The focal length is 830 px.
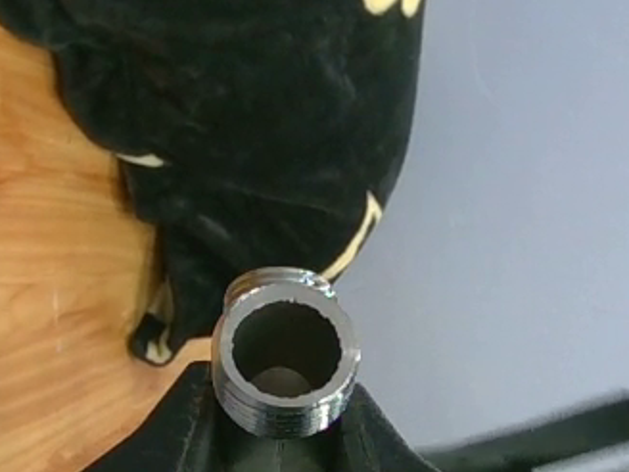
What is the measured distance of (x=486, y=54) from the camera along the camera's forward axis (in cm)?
80.6

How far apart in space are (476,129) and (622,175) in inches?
5.52

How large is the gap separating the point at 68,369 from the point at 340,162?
0.771 ft

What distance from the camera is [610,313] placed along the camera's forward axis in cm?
78.1

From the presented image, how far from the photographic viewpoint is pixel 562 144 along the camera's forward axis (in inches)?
31.09

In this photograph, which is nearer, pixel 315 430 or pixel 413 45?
pixel 315 430

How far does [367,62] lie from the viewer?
56.8cm

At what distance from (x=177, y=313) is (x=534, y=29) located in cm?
43.1

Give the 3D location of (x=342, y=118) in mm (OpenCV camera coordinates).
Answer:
(18, -79, 568)

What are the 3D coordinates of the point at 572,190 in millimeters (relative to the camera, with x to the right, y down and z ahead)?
(241, -41, 788)

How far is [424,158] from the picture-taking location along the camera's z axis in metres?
0.823

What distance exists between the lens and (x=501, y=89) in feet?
2.635

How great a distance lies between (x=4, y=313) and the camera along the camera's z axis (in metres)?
0.469

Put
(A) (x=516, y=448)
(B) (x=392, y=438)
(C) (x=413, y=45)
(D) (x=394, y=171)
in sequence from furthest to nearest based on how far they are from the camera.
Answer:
(D) (x=394, y=171), (C) (x=413, y=45), (A) (x=516, y=448), (B) (x=392, y=438)

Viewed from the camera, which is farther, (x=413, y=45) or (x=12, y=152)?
(x=413, y=45)

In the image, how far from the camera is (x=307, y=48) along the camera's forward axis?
0.507m

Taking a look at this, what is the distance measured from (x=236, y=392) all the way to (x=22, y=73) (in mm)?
424

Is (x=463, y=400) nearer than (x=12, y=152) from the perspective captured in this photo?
No

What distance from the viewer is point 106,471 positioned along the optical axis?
0.312ft

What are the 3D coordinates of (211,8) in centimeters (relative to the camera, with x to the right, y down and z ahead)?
(-5.5, -12.1, 45.0)

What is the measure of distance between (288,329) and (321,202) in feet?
1.545

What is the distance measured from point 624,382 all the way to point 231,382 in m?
0.736

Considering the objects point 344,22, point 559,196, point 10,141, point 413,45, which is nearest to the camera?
point 10,141
